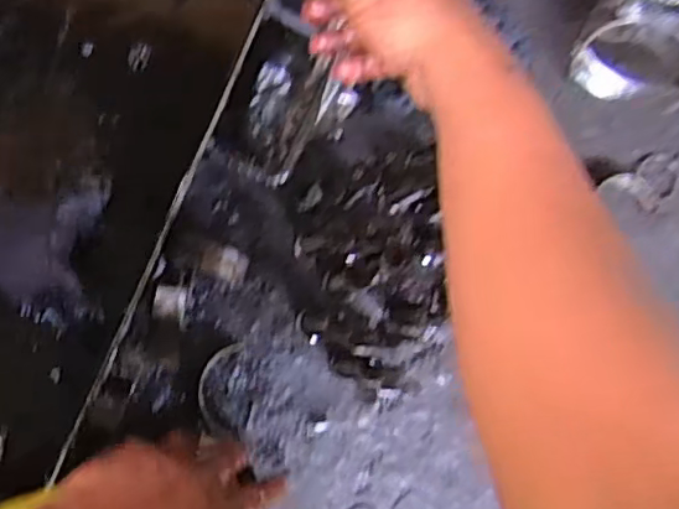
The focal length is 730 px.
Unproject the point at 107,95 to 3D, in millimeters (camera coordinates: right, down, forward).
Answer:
(-184, -124, 550)

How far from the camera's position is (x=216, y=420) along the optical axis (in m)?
0.57

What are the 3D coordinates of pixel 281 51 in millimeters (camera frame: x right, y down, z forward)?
(-51, -159, 579)

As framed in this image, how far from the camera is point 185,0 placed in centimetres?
57.7

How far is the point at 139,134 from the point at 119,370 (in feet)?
0.60

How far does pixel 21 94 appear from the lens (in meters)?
0.53

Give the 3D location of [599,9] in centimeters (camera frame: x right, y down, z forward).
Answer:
(21.6, -21.2, 69.2)

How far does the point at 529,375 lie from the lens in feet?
0.98

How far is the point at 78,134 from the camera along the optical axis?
0.54 meters

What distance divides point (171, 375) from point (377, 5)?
1.038 feet

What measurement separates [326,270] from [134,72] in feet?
0.73

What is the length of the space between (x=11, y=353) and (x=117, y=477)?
18.7cm

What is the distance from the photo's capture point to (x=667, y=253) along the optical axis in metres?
0.70

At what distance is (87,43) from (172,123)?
0.09 m

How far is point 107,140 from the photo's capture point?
0.55 m

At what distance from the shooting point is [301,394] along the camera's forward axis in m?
0.59

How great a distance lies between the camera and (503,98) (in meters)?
0.34

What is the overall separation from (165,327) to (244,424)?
101mm
